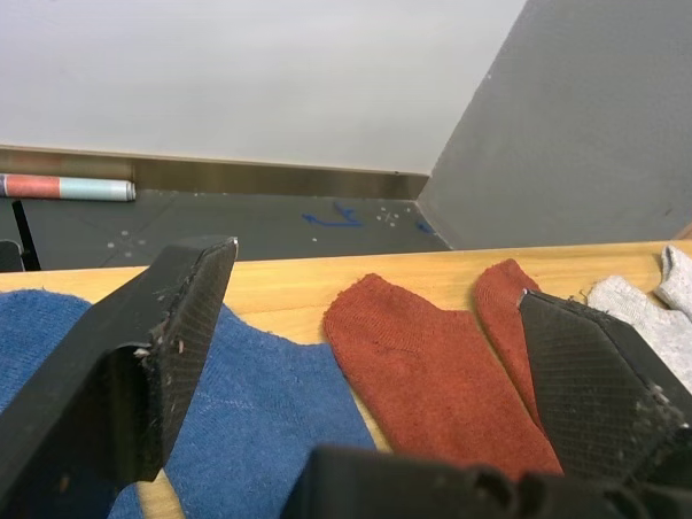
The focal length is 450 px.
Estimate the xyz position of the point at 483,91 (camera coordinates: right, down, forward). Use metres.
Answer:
(0.359, -0.438, 1.164)

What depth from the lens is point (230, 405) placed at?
18.5 cm

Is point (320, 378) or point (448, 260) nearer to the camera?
point (320, 378)

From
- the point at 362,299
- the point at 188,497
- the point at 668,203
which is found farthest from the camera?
the point at 668,203

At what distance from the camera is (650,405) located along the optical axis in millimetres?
64

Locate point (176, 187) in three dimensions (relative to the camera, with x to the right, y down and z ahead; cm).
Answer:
(-39.3, -16.5, 104.5)

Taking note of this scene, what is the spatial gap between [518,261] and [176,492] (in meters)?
0.236

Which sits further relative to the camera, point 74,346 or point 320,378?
point 320,378

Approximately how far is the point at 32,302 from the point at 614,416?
0.593 feet

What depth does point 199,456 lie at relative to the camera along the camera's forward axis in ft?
0.559

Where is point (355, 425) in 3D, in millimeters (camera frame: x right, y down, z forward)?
(4, 71, 194)

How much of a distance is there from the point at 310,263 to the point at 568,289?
167mm

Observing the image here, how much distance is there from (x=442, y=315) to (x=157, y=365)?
0.203 meters

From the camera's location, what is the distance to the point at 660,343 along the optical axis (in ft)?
0.872

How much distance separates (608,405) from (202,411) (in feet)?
0.502

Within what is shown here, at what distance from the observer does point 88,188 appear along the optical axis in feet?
3.106

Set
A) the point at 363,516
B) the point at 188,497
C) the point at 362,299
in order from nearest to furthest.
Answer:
the point at 363,516 < the point at 188,497 < the point at 362,299

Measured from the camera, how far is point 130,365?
0.061m

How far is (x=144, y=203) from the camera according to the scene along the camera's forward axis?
1.061 m

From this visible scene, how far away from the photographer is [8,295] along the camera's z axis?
0.531ft

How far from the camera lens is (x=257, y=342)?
0.214 m

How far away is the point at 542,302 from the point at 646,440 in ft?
0.117

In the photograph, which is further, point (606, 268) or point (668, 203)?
point (668, 203)
